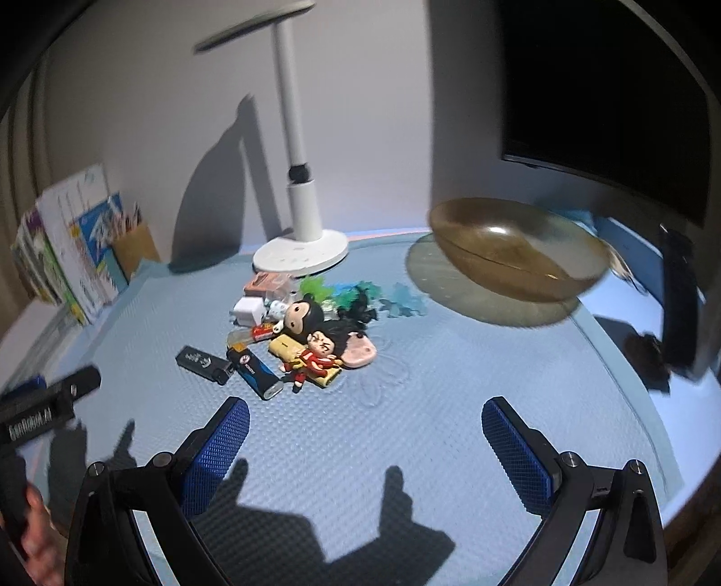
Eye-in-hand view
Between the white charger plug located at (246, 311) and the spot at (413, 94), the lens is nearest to the white charger plug located at (246, 311).
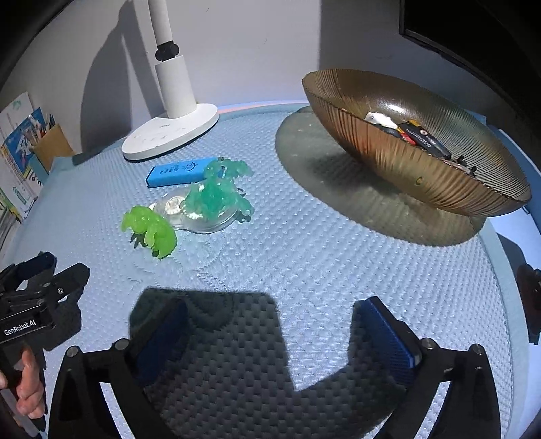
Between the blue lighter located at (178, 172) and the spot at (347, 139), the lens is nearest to the spot at (347, 139).
